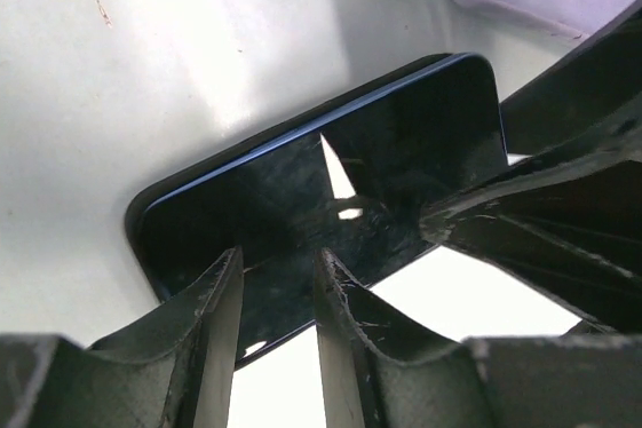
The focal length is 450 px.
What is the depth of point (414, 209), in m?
0.180
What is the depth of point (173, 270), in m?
0.147
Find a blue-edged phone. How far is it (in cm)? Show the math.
Pixel: (340, 177)
Endpoints: (292, 119), (373, 282)
Size in the image = √((373 − 292)² + (282 − 119)²) = 182 px
Real size ≈ 7.3 cm
Depth = focal length × real size ÷ size in the image = 450 × 7.3 ÷ 182 = 18.0 cm
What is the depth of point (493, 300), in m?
0.234
